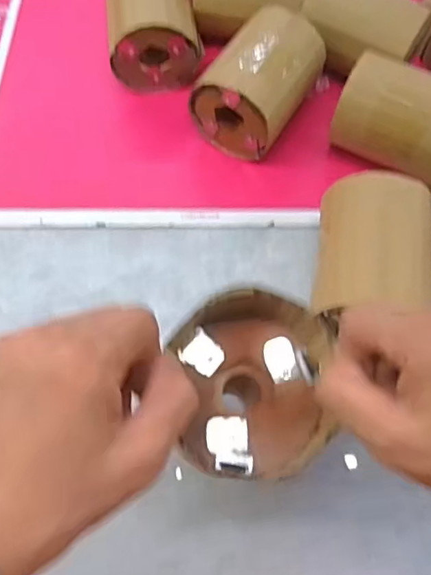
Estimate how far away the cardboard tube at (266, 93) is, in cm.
48.7
